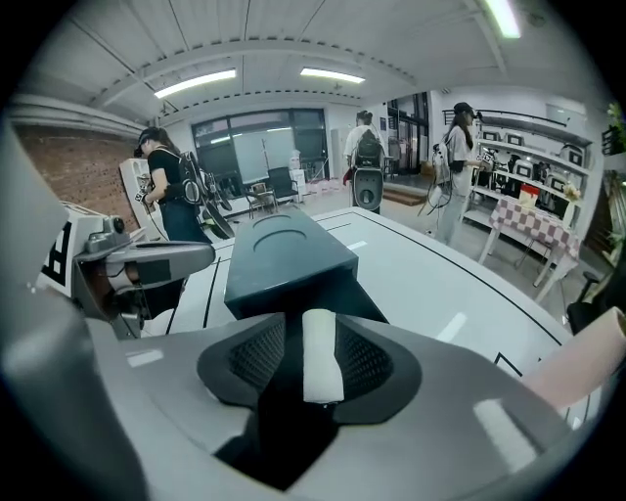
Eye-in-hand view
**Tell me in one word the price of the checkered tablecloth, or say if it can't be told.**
Unknown

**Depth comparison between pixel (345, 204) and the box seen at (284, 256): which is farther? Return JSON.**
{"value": "pixel (345, 204)"}

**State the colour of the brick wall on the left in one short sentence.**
The brick wall is reddish-brown.

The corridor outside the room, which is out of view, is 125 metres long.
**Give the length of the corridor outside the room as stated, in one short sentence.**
The corridor is 125 metres long.

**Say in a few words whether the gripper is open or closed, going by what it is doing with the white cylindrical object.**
Closed on the object

